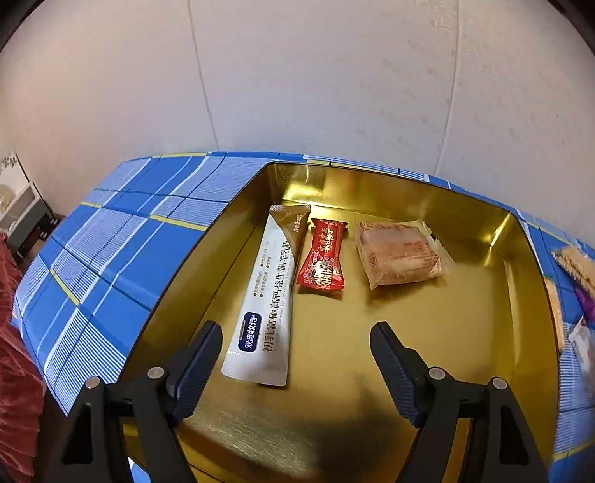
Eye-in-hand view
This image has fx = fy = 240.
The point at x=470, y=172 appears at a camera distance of 11.5 inches.
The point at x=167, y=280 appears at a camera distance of 8.2 inches.
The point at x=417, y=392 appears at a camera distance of 2.4 inches.
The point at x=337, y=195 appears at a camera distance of 9.8 inches.
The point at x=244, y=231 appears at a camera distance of 8.9 inches.
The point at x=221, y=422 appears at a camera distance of 4.7 inches.
